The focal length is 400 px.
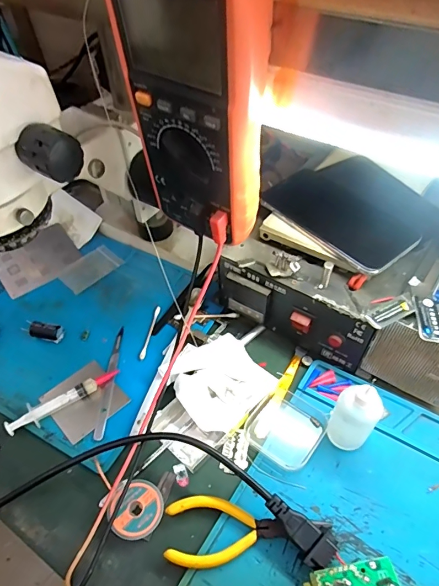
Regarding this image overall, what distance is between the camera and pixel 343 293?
358 millimetres

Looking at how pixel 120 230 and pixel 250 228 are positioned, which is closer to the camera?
pixel 250 228

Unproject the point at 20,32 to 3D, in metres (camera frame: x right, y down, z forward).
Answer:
(-0.365, -0.468, 0.803)

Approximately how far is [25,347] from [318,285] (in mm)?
315

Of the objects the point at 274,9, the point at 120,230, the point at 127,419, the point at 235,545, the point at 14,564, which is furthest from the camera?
the point at 14,564

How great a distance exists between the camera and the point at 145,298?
47.1cm

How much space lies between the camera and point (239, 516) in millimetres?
308

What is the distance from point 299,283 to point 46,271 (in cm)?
32.0

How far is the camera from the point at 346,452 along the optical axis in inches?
13.51

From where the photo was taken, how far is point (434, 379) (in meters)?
0.350

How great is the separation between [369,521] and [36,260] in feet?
1.535

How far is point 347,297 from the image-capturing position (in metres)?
0.355

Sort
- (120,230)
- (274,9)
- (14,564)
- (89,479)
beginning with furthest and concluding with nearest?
(14,564) > (120,230) > (89,479) > (274,9)

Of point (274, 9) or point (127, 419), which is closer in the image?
point (274, 9)

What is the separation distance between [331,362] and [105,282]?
0.912 feet

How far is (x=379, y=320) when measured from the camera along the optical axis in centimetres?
32.7

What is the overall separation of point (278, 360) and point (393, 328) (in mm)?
123

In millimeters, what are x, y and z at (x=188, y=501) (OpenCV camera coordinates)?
(-25, 173, 310)

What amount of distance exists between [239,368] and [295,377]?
0.057 m

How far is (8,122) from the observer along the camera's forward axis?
0.883 ft

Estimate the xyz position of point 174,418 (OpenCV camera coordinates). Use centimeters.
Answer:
(-4.3, 12.1, 37.0)

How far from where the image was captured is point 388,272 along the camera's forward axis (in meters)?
0.371
